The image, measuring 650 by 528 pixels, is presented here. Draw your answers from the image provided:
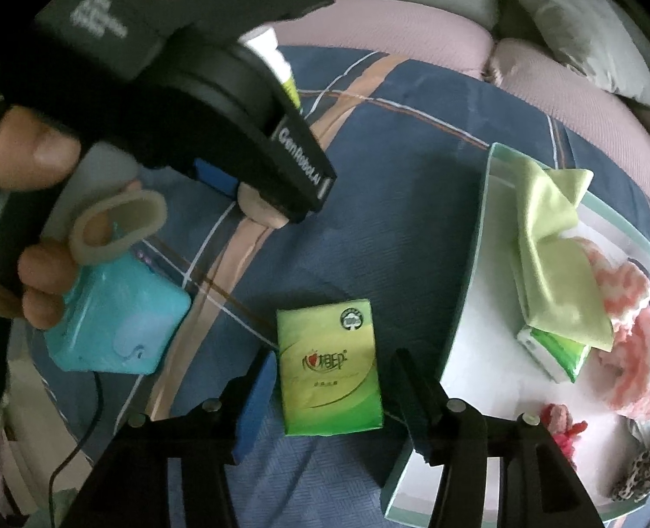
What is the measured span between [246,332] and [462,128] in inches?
8.90

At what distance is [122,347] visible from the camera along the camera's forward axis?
0.11 m

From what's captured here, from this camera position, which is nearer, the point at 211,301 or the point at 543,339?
the point at 543,339

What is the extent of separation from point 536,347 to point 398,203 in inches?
4.70

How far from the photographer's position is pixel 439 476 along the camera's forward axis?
9.7cm

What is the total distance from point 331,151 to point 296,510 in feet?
0.77

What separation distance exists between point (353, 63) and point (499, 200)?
0.747 ft

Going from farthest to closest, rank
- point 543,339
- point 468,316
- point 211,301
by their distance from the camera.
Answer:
point 211,301
point 468,316
point 543,339

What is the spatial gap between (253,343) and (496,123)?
27.0 cm

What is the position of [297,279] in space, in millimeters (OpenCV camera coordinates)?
(-16, 9, 152)

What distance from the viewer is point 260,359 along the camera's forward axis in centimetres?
10.3

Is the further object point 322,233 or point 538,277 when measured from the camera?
point 322,233

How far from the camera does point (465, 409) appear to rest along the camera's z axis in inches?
2.67

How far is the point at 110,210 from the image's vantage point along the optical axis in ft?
0.21

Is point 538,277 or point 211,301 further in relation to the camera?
point 211,301

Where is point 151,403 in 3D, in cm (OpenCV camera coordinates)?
(-11.6, 8.9, 13.1)

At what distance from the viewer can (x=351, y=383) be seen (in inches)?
4.14

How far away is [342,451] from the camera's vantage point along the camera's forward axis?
0.365 feet

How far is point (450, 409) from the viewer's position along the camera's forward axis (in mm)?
69

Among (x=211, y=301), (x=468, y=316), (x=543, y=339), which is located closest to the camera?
(x=543, y=339)

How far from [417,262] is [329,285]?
0.05m

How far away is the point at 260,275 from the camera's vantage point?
156 millimetres

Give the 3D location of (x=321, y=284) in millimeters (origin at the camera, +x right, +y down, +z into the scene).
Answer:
(-2, 11, 149)
